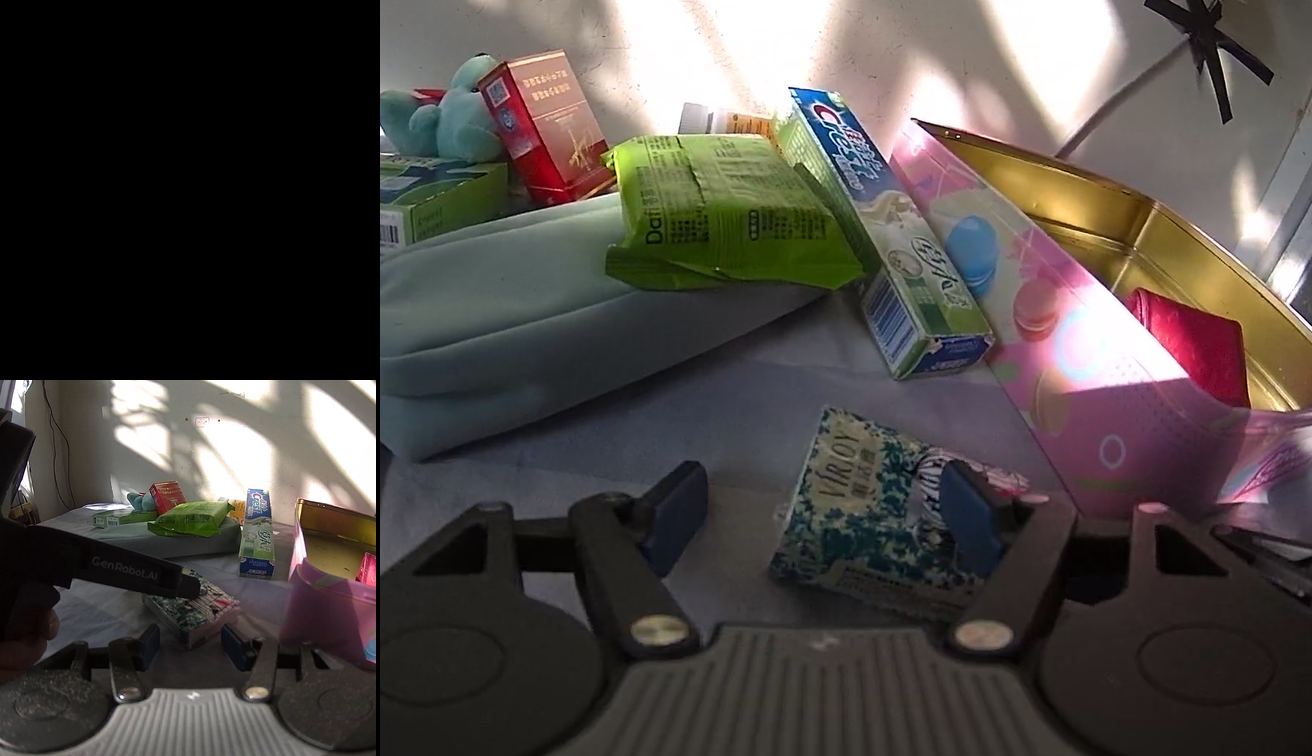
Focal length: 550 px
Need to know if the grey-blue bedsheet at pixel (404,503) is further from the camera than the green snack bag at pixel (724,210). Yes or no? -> No
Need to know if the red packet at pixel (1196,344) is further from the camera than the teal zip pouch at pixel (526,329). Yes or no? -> Yes
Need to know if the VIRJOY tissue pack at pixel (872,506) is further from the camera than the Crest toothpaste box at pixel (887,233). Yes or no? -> No
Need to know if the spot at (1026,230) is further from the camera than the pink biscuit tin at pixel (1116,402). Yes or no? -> Yes
